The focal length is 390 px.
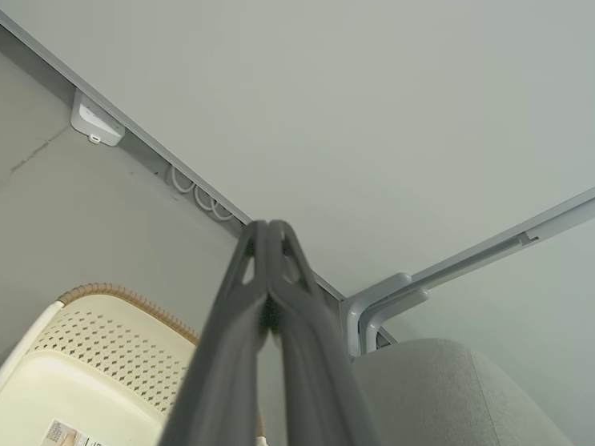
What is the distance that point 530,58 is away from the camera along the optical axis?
0.59m

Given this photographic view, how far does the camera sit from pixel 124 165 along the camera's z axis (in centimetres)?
73.1

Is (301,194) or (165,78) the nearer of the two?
(165,78)

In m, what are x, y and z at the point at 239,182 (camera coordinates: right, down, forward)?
(-0.117, -0.080, 0.770)

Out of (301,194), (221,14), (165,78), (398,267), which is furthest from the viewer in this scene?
(398,267)

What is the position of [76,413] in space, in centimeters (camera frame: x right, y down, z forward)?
(-26.1, 22.6, 45.3)

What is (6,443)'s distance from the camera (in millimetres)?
386

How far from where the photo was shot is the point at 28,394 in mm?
424

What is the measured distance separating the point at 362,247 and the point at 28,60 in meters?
0.75

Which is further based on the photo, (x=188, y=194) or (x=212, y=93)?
(x=188, y=194)

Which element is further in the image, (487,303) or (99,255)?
(487,303)

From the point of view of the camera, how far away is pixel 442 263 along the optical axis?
2.912 ft

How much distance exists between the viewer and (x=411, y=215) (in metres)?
0.80

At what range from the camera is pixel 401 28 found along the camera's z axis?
57.3 cm

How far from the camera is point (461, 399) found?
23.43 inches

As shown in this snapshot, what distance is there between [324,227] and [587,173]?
0.49 metres

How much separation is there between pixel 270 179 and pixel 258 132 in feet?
0.34

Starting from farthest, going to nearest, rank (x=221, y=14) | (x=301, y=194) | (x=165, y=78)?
(x=301, y=194) > (x=165, y=78) > (x=221, y=14)

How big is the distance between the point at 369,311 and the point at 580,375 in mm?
669

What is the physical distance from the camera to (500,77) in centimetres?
61.5

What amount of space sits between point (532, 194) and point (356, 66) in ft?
1.40

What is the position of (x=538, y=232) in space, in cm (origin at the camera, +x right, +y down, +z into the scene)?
(49.1, 1.9, 81.7)

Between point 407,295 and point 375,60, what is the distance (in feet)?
1.90
